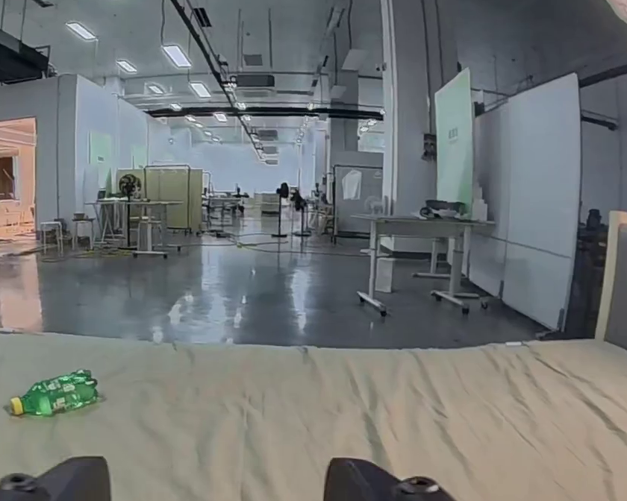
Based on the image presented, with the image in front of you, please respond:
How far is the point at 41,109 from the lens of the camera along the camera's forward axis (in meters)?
5.903

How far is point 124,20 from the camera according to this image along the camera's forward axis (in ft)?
20.648

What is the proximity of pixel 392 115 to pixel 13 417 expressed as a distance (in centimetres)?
614.6

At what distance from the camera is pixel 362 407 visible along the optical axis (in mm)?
730

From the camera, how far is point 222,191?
736.1 centimetres

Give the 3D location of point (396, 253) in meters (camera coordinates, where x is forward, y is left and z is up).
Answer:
(6.003, -1.183, -0.040)

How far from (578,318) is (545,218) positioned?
0.762 m

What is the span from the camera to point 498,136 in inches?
145.17

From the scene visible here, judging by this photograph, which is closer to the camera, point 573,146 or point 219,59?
point 573,146

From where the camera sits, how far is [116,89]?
7.182m

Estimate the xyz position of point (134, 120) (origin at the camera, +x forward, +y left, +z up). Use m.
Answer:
(7.097, 3.179, 2.456)

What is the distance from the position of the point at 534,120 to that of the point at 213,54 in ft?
20.277

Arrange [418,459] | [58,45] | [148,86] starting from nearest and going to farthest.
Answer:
[418,459] → [58,45] → [148,86]

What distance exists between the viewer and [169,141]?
23.712ft

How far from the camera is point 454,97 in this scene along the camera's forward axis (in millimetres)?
4119

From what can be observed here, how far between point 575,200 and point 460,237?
3.982 feet

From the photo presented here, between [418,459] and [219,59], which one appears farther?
[219,59]

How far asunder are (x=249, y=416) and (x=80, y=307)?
2860 millimetres

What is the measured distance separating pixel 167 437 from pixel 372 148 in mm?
7352

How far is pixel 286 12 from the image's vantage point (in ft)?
23.342

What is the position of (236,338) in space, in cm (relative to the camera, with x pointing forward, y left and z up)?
(254.8, 46.7, -54.6)

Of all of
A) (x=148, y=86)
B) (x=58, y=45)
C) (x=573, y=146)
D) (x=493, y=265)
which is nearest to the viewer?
(x=573, y=146)

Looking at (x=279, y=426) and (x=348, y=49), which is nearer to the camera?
(x=279, y=426)
